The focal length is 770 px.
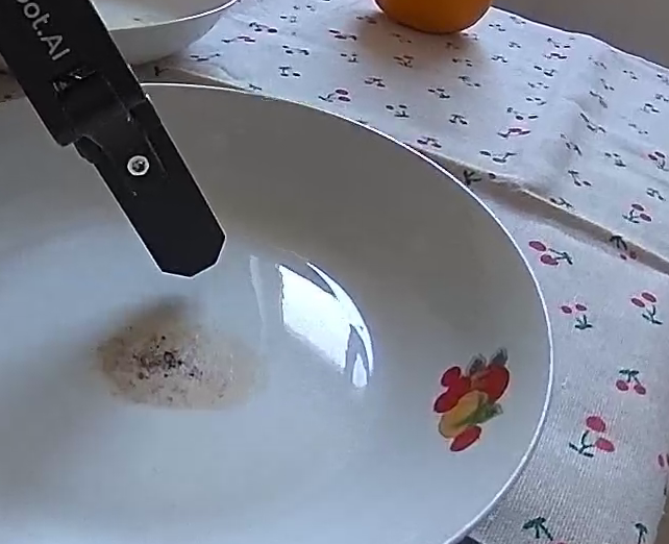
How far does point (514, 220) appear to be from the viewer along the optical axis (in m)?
0.30

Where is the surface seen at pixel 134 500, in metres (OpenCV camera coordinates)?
(-0.037, 0.043, 0.139)

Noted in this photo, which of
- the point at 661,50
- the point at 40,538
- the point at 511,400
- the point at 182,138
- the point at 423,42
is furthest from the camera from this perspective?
the point at 661,50

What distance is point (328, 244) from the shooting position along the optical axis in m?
0.20

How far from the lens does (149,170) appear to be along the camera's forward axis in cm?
15.7

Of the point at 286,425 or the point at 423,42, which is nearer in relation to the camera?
the point at 286,425

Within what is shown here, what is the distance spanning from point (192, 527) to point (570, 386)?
13.2 centimetres

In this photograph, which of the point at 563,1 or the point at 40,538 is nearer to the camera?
the point at 40,538

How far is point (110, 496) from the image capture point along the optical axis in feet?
0.46

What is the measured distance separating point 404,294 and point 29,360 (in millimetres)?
90

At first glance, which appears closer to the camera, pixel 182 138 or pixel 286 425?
pixel 286 425

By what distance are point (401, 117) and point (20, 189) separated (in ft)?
0.67

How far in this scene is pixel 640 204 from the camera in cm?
33.6

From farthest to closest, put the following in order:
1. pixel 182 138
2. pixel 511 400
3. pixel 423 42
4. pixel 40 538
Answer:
1. pixel 423 42
2. pixel 182 138
3. pixel 511 400
4. pixel 40 538

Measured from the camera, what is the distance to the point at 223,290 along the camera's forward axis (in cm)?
19.1

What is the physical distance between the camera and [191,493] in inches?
5.64

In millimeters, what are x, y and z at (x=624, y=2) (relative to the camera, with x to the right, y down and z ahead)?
(429, -380, 1012)

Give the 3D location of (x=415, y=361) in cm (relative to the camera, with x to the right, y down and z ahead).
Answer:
(1.9, 2.0, 17.6)

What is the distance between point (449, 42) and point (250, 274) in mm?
317

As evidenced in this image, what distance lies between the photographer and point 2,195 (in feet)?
0.63

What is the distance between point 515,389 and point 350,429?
0.04 m

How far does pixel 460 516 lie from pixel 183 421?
64mm

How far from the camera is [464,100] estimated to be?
1.279 feet
